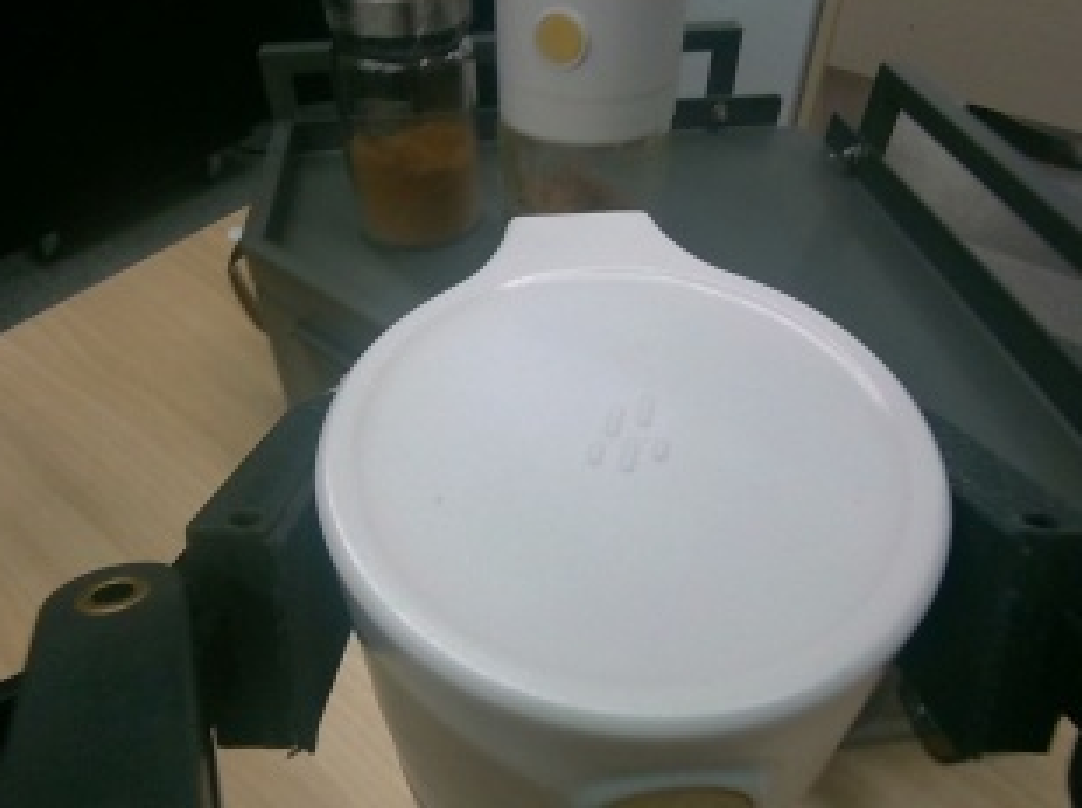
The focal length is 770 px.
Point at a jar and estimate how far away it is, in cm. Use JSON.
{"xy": [393, 12], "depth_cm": 26.4}
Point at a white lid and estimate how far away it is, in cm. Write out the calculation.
Location: (635, 487)
Opposite edges: (373, 351), (898, 645)
Apparent size = √((898 - 373)² + (645 - 351)²) = 602 px
Actual size ≈ 6.2 cm
Distance = focal length · actual size / apparent size = 770 · 6.2 / 602 = 7.9 cm
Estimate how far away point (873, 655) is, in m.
0.063
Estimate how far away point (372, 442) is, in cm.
8.0
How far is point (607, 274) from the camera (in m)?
0.103
